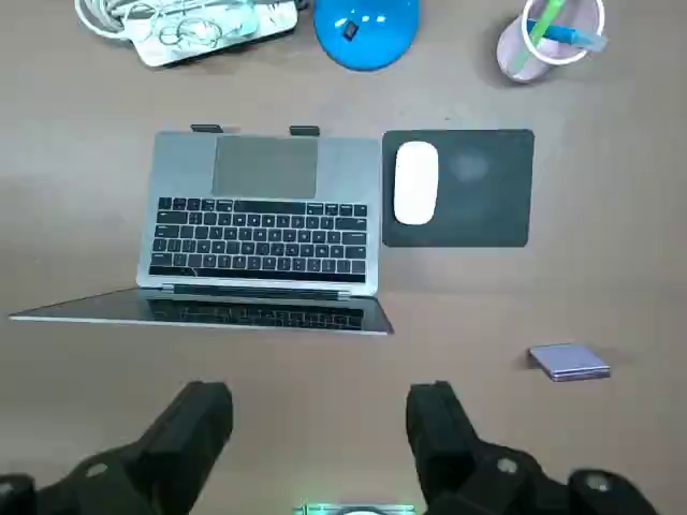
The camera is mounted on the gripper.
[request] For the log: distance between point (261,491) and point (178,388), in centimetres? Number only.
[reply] 21.9
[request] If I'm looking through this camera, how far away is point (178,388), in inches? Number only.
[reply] 25.7
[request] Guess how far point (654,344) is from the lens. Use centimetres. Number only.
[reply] 61.3
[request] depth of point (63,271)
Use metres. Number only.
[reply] 0.626
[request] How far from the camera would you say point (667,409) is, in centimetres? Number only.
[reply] 62.9
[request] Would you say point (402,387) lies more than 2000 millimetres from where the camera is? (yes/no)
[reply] no
